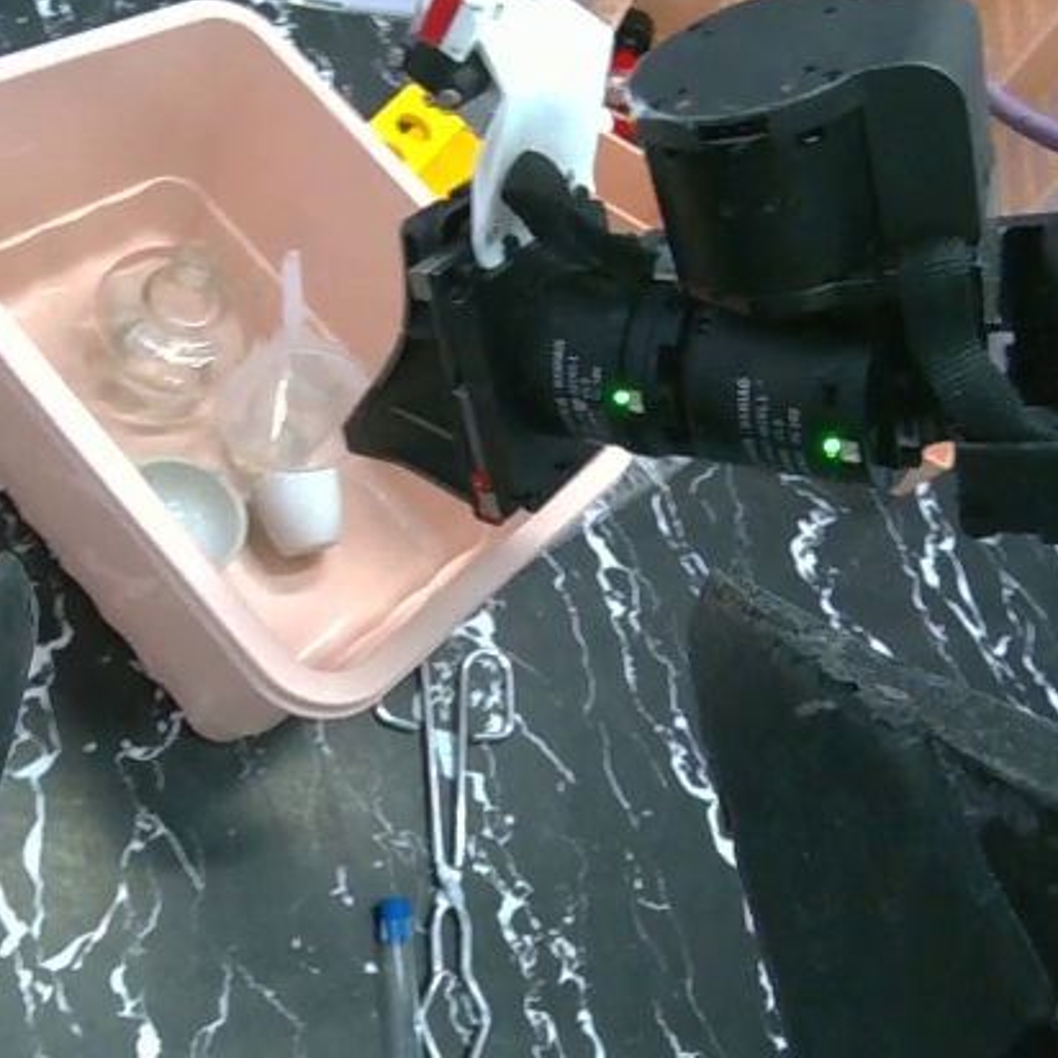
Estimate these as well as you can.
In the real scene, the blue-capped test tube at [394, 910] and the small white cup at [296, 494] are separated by 18.9 cm, point to point.
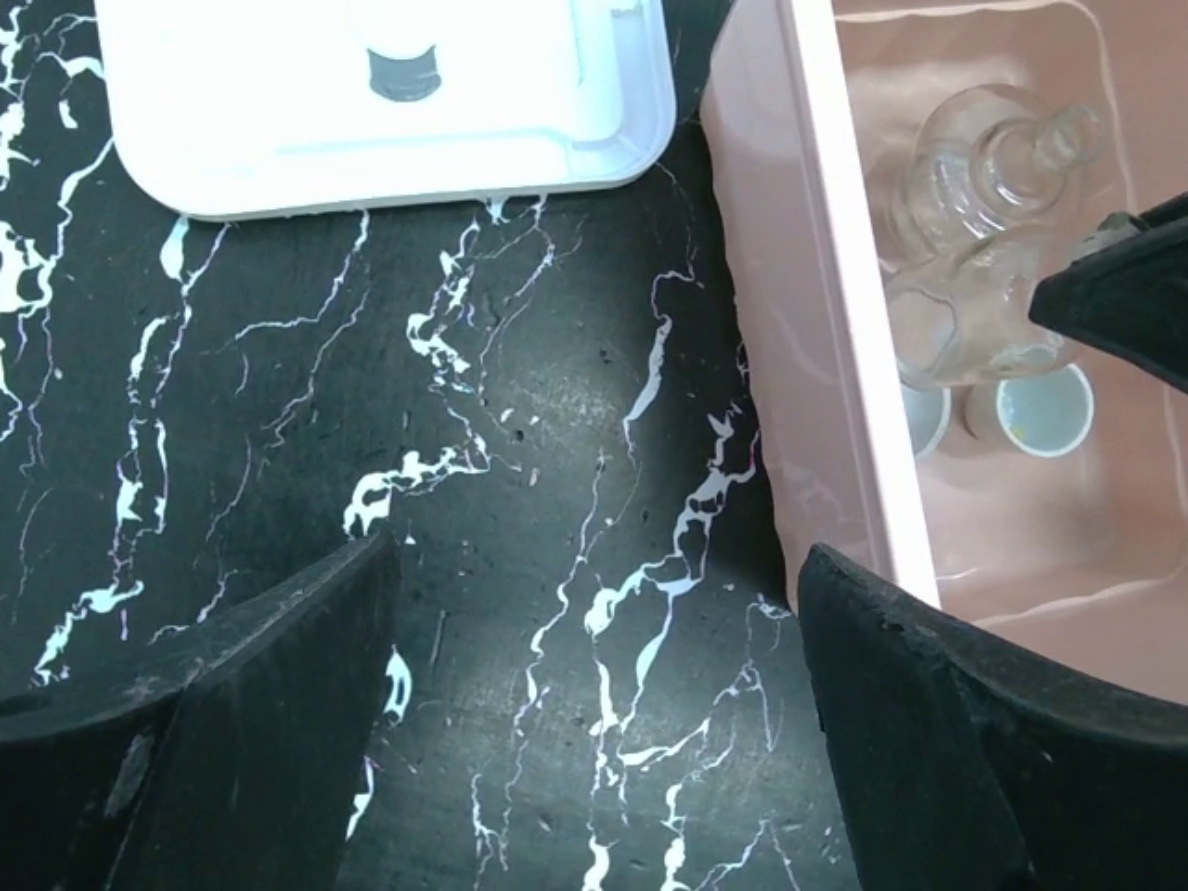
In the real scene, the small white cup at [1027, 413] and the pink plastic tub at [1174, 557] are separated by 8.8 cm, point to point.
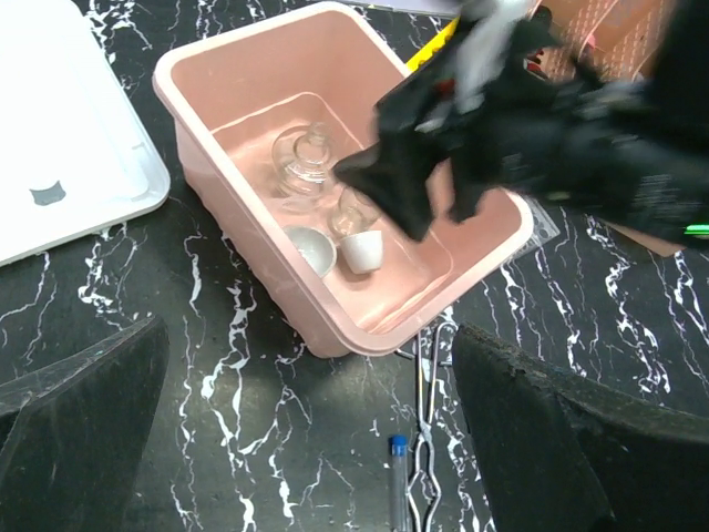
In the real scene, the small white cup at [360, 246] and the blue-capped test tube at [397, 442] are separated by 18.9 cm, point to point.
